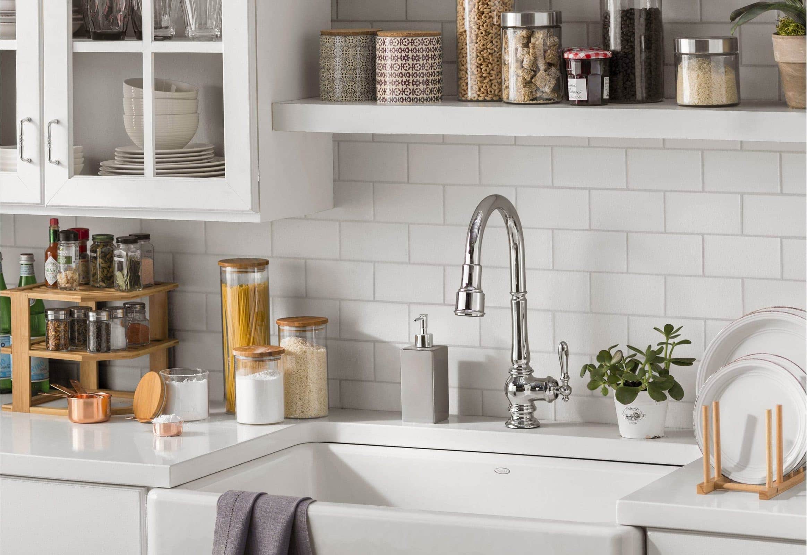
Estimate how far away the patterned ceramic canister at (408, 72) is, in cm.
343.0
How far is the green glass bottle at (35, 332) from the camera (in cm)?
416.5
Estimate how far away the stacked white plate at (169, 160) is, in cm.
352.7
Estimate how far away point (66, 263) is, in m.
3.991
